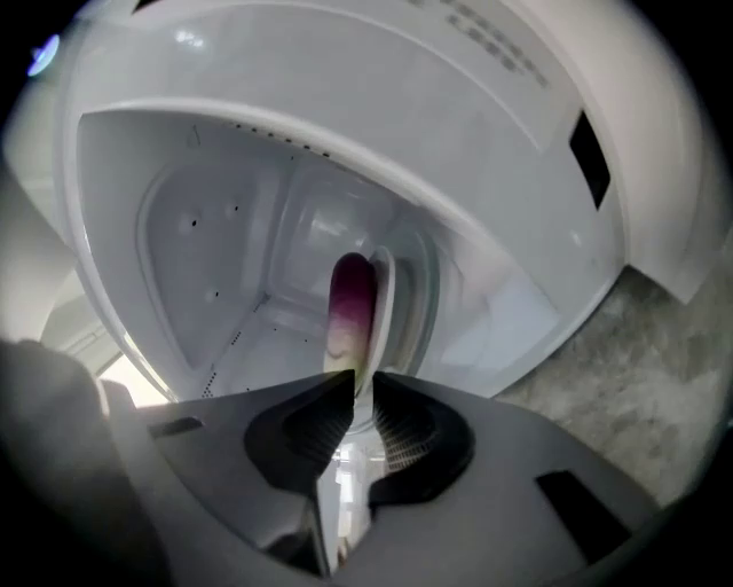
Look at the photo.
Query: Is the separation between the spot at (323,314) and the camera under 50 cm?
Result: Yes
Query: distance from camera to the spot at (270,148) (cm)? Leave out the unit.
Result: 16.8
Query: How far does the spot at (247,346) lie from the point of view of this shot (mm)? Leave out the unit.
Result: 254
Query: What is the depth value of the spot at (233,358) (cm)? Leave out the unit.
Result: 22.4
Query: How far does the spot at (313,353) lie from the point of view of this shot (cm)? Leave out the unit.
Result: 31.4
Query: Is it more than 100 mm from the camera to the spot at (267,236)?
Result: Yes
